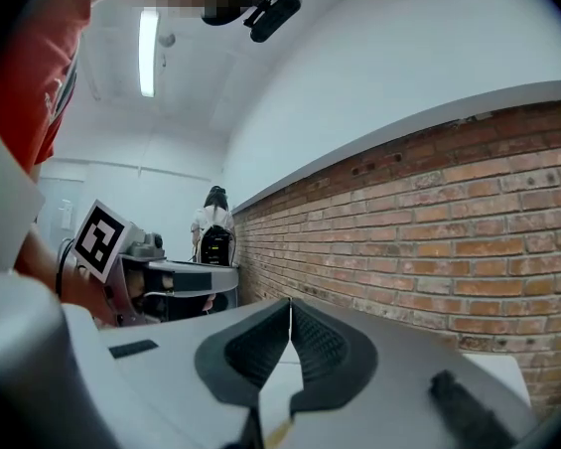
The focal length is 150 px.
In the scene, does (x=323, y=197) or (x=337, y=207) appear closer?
(x=337, y=207)

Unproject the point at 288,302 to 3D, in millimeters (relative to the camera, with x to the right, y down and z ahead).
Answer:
(5, 57, 102)

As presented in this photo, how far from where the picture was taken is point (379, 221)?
0.522m

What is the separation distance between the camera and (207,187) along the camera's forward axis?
2.619 m

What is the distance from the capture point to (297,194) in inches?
38.83

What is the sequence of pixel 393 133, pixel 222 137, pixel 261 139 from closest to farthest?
pixel 393 133 < pixel 261 139 < pixel 222 137

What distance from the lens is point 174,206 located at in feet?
7.491

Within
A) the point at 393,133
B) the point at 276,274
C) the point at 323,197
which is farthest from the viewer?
the point at 276,274

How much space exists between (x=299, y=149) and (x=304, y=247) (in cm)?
56.7

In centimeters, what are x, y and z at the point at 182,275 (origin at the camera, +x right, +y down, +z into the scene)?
(-10.4, 5.3, 13.9)

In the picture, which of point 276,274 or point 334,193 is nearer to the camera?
point 334,193

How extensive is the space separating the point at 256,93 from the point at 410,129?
2175 mm

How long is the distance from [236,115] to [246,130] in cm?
92.7

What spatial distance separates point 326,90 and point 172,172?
8.917 ft

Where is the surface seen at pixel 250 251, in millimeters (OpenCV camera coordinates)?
(-316, 289, 1566)

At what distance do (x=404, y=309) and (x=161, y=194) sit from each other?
123.60 inches

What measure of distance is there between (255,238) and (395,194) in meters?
1.256

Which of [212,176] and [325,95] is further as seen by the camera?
[212,176]

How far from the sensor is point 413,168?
16.37 inches

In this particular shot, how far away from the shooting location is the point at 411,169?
42.2cm

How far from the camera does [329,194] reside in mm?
758

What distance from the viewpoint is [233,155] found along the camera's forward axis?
83.66 inches

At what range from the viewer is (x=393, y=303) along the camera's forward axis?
42.6 cm
